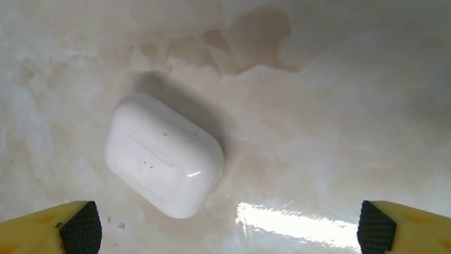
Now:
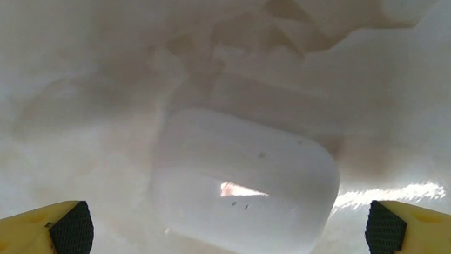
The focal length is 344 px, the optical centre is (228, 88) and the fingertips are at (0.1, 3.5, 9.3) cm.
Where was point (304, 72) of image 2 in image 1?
[221, 88]
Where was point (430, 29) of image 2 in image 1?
[309, 76]
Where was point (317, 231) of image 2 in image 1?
[200, 201]
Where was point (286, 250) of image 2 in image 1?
[177, 208]
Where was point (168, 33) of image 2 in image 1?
[143, 39]
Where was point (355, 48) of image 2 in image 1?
[257, 78]
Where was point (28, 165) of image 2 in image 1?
[52, 107]
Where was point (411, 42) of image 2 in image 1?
[294, 83]
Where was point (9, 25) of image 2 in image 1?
[57, 13]
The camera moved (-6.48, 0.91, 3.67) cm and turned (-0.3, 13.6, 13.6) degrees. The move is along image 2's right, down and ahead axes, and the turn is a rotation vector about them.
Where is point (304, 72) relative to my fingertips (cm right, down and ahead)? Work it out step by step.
Match in image 1: (221, 88)
Lens distortion: small
With the camera's turn undone = (221, 88) rotated by (0.3, -13.6, -13.6) degrees = (138, 98)
Parallax in x = 138 - 304 = -166 px
Pixels from centre = 138 - 228 = -90 px
Depth = (focal length × move right - pixels from centre × move ahead) / parallax = (344 × (-6.48) - (-90) × 3.67) / (-166) = (-2229.12 - (-330.3)) / (-166) = -1898.82 / (-166) = 11.4 cm
Right of the camera = (x - centre x) × depth / focal length = (304 - 228) × 11.4 / 344 = 2.5 cm
Down from the camera = (y - centre y) × depth / focal length = (72 - 88) × 11.4 / 344 = -0.5 cm
Offset = (right, down, depth) - fingertips = (2.5, -0.5, 11.4) - (0.1, 3.5, 9.3) = (2.4, -4.0, 2.1) cm
Between the fingers? no
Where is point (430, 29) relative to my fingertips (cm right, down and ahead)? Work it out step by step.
Match in image 1: (309, 76)
Lens distortion: small
With the camera's turn undone = (309, 76) rotated by (0.3, -13.6, -13.6) degrees = (222, 66)
Parallax in x = 222 - 430 = -208 px
Pixels from centre = 222 - 228 = -6 px
Depth = (focal length × move right - pixels from centre × move ahead) / parallax = (344 × (-6.48) - (-6) × 3.67) / (-208) = (-2229.12 - (-22.02)) / (-208) = -2207.1 / (-208) = 10.6 cm
Right of the camera = (x - centre x) × depth / focal length = (430 - 228) × 10.6 / 344 = 6.2 cm
Down from the camera = (y - centre y) × depth / focal length = (29 - 88) × 10.6 / 344 = -1.8 cm
Offset = (right, down, depth) - fingertips = (6.2, -1.8, 10.6) - (0.1, 3.5, 9.3) = (6.1, -5.3, 1.3) cm
Between the fingers? no
